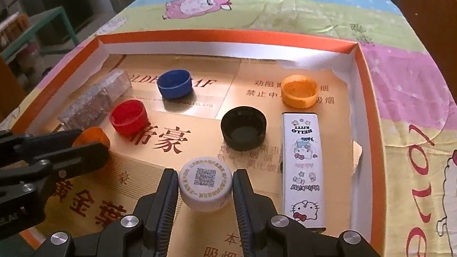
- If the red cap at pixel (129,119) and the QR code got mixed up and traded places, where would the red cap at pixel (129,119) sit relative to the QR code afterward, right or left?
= right
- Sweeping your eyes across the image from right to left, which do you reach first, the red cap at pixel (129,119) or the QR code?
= the QR code
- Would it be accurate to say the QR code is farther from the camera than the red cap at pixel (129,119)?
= no
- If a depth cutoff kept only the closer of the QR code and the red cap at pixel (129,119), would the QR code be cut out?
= no
